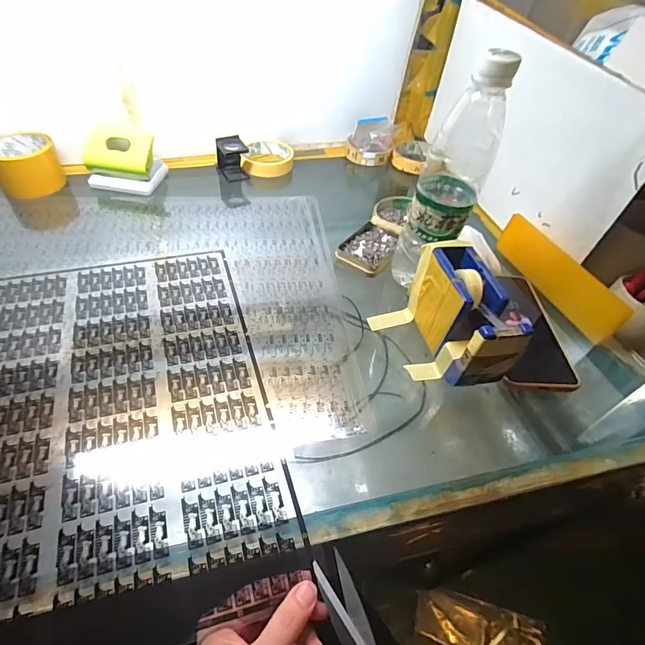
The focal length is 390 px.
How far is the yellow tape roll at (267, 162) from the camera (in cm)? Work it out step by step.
Endpoints: (241, 159), (294, 159)
Real size ≈ 8.8 cm
Size in the image = 294 − 241 = 53 px
Distance from the camera = focal length × real size / size in the image = 390 × 8.8 / 53 = 64.8 cm
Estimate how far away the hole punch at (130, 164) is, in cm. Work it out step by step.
Endpoints: (84, 165), (166, 165)
Real size ≈ 12.2 cm
Size in the image = 166 − 84 = 82 px
Distance from the camera = focal length × real size / size in the image = 390 × 12.2 / 82 = 58.0 cm
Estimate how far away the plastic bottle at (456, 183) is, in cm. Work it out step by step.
Endpoints: (507, 49), (404, 286)
Real size ≈ 26.2 cm
Size in the image = √((507 − 404)² + (286 − 49)²) = 258 px
Distance from the camera = focal length × real size / size in the image = 390 × 26.2 / 258 = 39.6 cm
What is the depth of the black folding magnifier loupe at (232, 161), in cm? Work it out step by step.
Endpoints: (232, 135), (232, 182)
Real size ≈ 7.4 cm
Size in the image = 182 − 135 = 47 px
Distance from the camera = focal length × real size / size in the image = 390 × 7.4 / 47 = 61.4 cm
